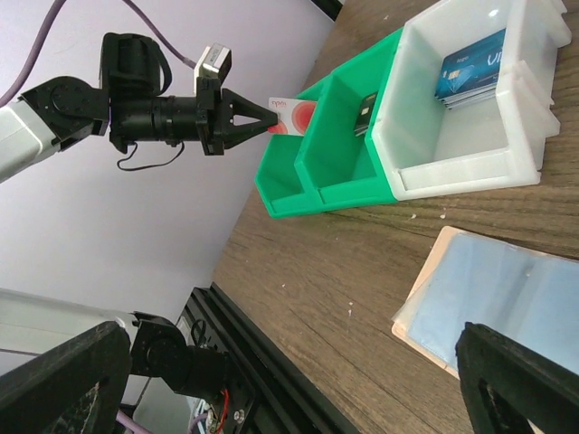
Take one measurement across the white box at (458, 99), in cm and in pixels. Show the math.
Physical size ~ 13.1 cm
Opposite edges: (382, 99), (551, 99)
Size in pixels = 551 - 382 = 169 px
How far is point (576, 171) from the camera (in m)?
0.244
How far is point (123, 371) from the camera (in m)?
0.094
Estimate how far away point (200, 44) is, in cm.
72.7
